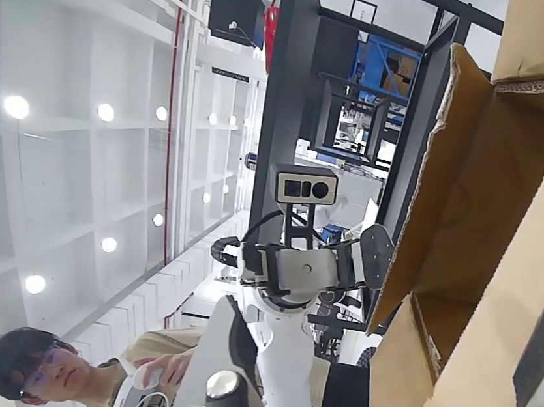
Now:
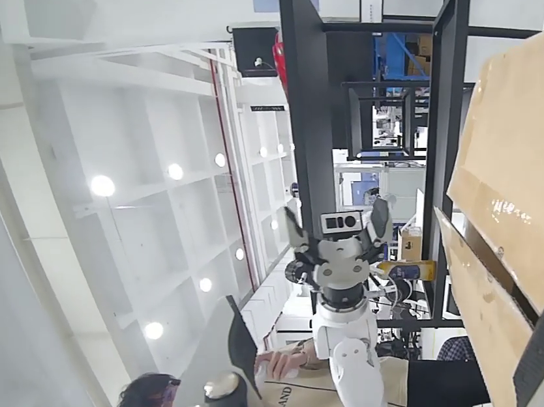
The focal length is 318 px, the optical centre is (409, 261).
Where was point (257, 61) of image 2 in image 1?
[232, 25]
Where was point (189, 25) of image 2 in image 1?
out of view
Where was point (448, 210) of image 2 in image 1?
[401, 224]
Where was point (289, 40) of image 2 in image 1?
[287, 10]
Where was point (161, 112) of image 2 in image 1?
[108, 45]
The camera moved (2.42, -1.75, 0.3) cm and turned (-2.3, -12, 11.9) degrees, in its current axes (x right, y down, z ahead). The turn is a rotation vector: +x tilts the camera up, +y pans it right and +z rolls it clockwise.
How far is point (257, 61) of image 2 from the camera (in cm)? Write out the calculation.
Same point in image 1: (232, 25)
Lens distortion: too large to triangulate
Depth by eye ≈ 264.4 cm
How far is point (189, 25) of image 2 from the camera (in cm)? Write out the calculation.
Same point in image 1: out of view, so can't triangulate
Depth by eye ≈ 259.1 cm
